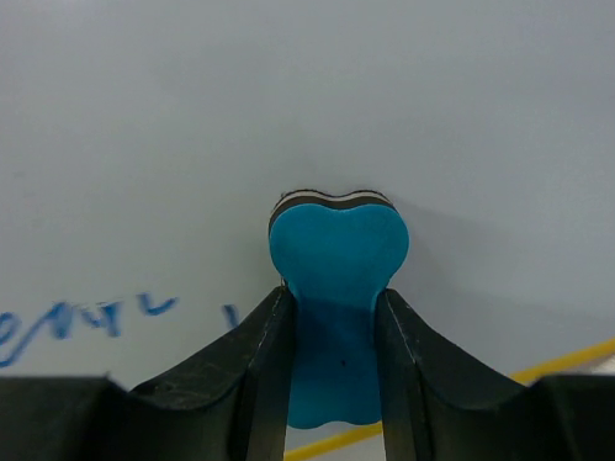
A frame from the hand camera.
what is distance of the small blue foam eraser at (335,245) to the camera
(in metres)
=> 0.134
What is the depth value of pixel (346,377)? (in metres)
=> 0.144
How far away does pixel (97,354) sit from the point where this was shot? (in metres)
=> 0.176
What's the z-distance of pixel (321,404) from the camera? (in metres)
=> 0.146
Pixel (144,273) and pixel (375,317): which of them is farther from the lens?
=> pixel (144,273)
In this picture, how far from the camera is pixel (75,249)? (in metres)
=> 0.174
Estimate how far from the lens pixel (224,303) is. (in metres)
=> 0.178
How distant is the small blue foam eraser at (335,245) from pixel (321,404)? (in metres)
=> 0.050
